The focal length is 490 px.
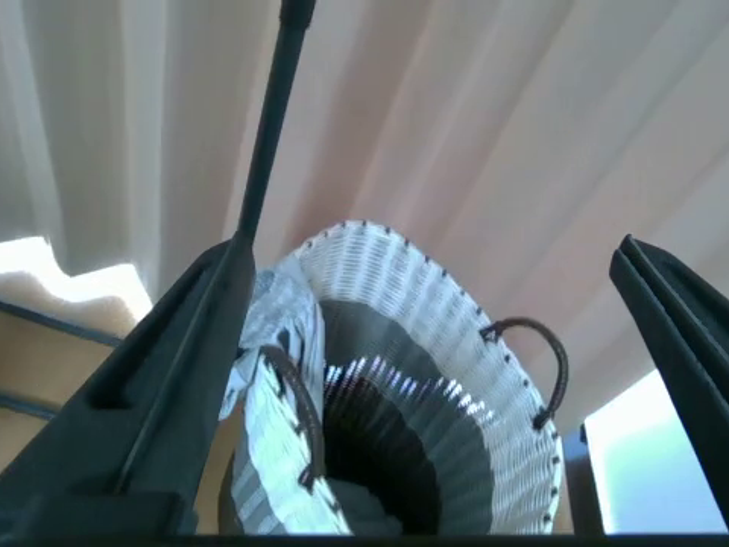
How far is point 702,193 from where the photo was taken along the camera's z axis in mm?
675

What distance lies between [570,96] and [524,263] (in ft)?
0.96

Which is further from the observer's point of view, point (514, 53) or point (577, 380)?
point (577, 380)

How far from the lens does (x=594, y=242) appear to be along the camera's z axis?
774mm

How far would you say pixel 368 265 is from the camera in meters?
0.73

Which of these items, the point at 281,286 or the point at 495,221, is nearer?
the point at 281,286

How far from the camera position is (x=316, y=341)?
1.455 feet

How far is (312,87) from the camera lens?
2.221 ft

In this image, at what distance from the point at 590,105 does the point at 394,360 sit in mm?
472

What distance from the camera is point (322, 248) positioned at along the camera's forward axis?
700mm

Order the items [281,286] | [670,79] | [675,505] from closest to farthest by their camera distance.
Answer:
[281,286] → [670,79] → [675,505]

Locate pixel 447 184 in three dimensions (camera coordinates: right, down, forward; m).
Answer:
(0.133, -0.141, 0.782)

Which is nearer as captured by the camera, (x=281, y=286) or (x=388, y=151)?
(x=281, y=286)

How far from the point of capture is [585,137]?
0.69 metres

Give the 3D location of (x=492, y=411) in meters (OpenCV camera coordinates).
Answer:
(0.165, 0.177, 0.624)

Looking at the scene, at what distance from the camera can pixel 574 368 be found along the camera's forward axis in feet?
3.10

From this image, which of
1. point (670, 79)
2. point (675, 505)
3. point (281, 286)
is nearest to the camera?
point (281, 286)

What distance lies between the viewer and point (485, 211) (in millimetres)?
811

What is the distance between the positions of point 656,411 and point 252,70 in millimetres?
903

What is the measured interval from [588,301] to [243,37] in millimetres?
679

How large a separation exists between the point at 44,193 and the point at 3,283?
0.18m

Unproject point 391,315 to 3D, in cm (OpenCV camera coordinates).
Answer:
(4.2, 6.4, 75.5)

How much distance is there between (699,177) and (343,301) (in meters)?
0.55
